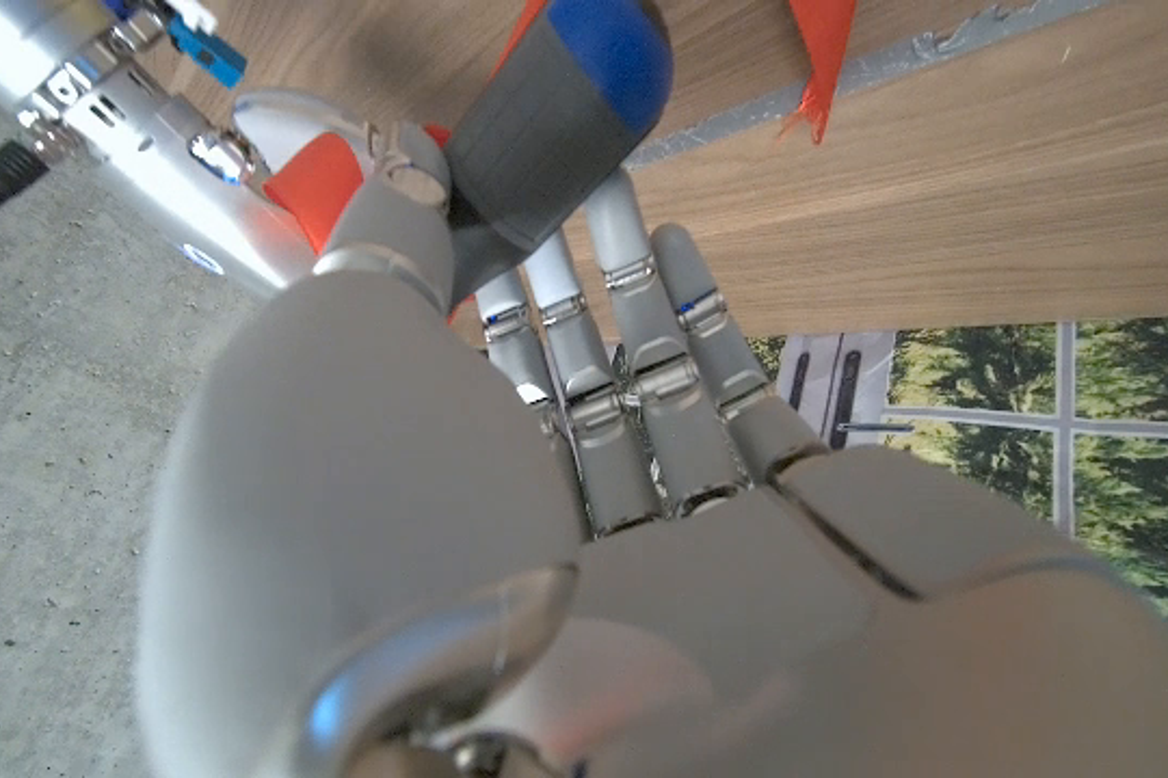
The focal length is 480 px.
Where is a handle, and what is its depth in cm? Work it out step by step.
Position in the image: (539, 130)
Edge pixels: (479, 98), (598, 183)
Size in the image = sqrt((598 - 479)^2 + (183 - 98)^2) = 146 px
Real size ≈ 3.3 cm
Depth = focal length * real size / size in the image = 480 * 3.3 / 146 = 10.8 cm
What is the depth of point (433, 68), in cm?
37.4
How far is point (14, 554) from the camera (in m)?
0.61
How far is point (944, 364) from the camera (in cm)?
42.8
